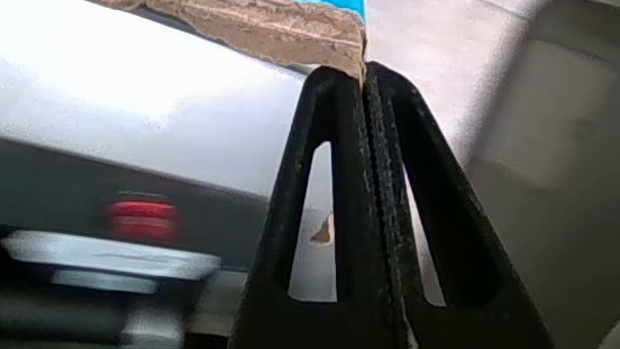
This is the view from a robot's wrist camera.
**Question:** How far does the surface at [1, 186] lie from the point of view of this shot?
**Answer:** 43.9 cm

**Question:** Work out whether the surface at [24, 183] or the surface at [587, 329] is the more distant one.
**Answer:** The surface at [587, 329]

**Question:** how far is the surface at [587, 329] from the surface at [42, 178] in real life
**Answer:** 58.1 cm

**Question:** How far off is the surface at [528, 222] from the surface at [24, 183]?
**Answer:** 59.4 cm

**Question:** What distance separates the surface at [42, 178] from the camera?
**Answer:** 44.7 cm

